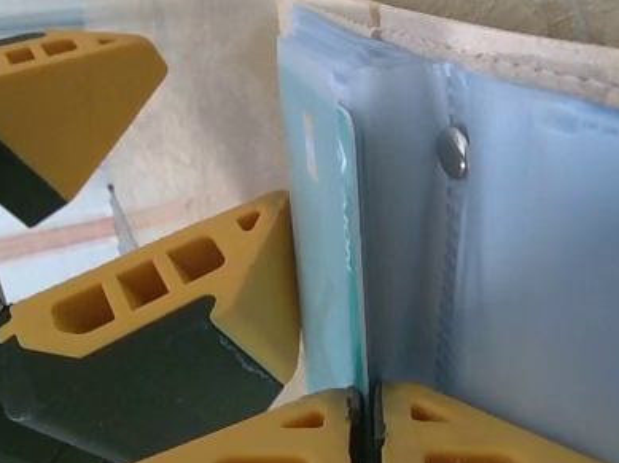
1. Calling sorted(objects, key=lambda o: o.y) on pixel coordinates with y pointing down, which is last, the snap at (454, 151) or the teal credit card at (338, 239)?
the teal credit card
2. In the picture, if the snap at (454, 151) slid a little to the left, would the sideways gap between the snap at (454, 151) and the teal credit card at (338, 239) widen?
no
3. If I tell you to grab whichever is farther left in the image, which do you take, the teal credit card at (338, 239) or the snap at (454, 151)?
the teal credit card
